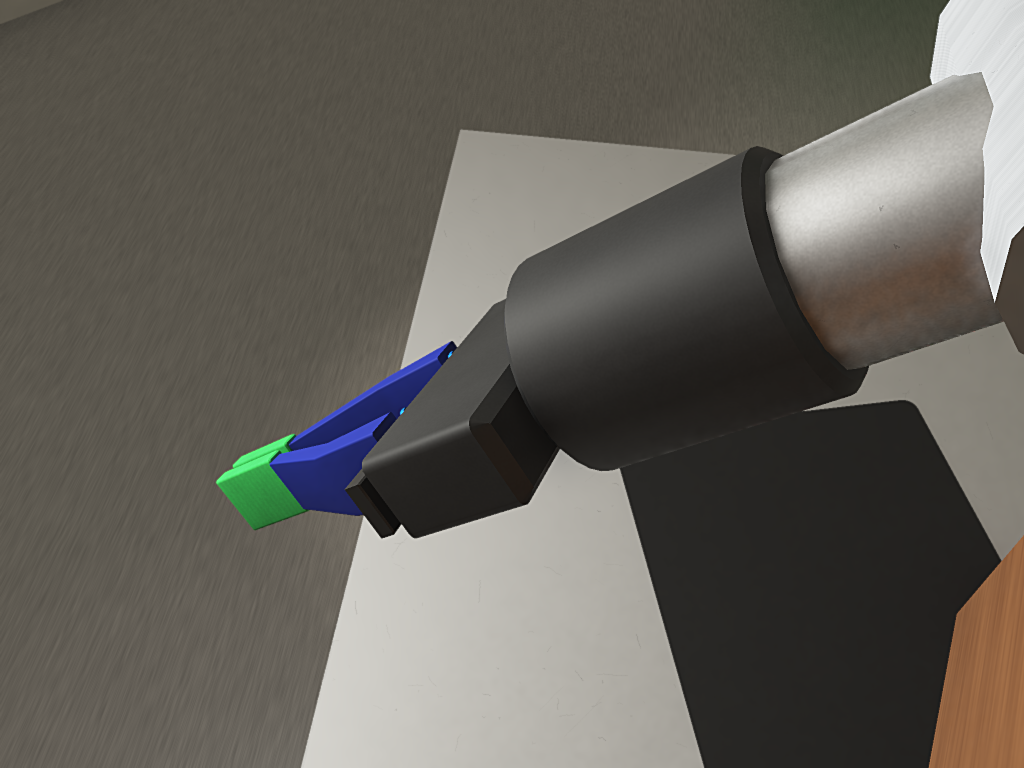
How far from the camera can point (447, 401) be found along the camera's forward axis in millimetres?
258

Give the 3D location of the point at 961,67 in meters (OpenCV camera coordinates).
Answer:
(0.094, -0.066, 0.201)

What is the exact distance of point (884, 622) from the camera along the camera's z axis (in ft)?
2.08

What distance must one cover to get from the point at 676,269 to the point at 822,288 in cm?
3.2

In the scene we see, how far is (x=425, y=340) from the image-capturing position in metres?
0.78

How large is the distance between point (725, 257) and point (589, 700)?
1.461ft

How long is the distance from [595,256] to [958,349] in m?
0.66

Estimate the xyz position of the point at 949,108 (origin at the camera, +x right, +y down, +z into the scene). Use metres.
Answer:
(0.088, -0.055, 0.192)

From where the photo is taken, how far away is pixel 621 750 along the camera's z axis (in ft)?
1.89

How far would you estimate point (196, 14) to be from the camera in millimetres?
2598

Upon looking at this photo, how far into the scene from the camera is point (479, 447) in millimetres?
234

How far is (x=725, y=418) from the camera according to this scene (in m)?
0.23

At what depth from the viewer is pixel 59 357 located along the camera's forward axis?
180.6cm

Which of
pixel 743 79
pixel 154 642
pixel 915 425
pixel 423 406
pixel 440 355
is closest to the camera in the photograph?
pixel 423 406

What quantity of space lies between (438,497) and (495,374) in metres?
0.04

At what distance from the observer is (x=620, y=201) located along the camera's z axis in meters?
0.90

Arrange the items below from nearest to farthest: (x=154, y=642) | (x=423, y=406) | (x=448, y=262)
(x=423, y=406), (x=448, y=262), (x=154, y=642)

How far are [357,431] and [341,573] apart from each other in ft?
4.25

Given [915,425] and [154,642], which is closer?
[915,425]

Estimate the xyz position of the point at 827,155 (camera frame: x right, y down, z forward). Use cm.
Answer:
(6.9, -5.0, 20.9)

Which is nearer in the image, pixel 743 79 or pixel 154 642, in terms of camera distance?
pixel 154 642

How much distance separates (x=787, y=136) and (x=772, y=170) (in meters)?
2.25

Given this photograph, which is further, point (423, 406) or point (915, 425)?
point (915, 425)
